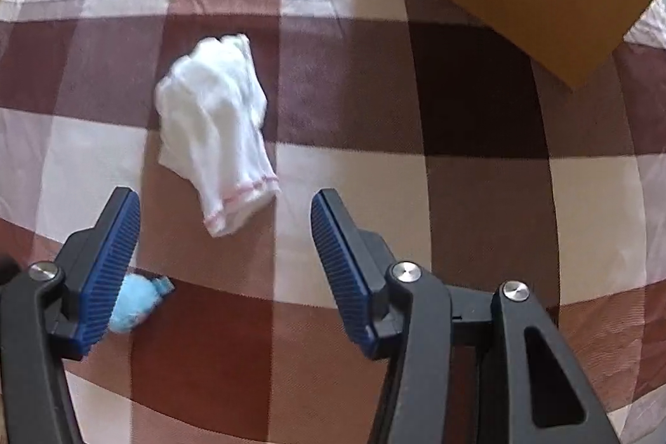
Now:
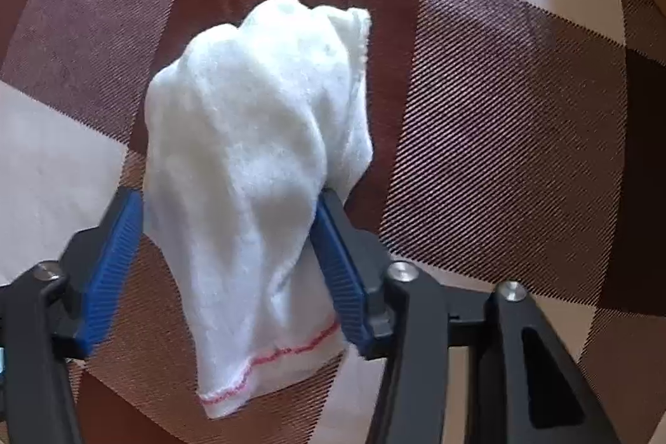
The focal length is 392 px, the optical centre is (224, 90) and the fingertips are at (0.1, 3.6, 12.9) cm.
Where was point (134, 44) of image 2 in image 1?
[141, 79]
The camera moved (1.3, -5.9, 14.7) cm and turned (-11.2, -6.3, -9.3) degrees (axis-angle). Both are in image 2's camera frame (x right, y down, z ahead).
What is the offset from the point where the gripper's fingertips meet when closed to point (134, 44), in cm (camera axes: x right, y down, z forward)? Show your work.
In image 1: (141, 79)
Lens distortion: small
Without the rotation = (141, 79) rotated by (11.2, 6.3, 9.3) degrees = (193, -8)
Parallax in x = 193 − 134 = 59 px
Pixels from centre = 193 − 224 = -31 px
Depth = (focal length × move right − pixels from centre × move ahead) / parallax = (392 × 1.3 − (-31) × 14.7) / 59 = (509.6 − (-455.7)) / 59 = 965.3 / 59 = 16.4 cm
Right of the camera = (x − centre x) × depth / focal length = (134 − 224) × 16.4 / 392 = -3.8 cm
Down from the camera = (y − centre y) × depth / focal length = (44 − 90) × 16.4 / 392 = -1.9 cm
Offset = (right, down, depth) − fingertips = (-3.8, -1.9, 16.4) − (0.1, 3.6, 12.9) = (-3.9, -5.5, 3.5) cm
Between the fingers? no
